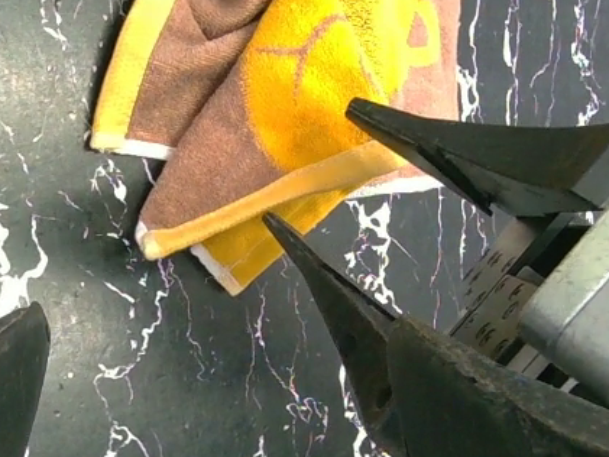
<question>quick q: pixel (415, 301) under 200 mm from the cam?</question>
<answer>no</answer>
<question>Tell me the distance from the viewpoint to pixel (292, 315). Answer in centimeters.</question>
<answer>around 34.4 cm</answer>
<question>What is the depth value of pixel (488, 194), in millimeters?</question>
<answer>around 231 mm</answer>
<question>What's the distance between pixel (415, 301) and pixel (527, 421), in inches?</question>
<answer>around 13.3 in</answer>
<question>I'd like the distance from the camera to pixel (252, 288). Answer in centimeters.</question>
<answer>around 32.2 cm</answer>
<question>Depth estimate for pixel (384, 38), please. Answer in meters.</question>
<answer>around 0.326 m</answer>
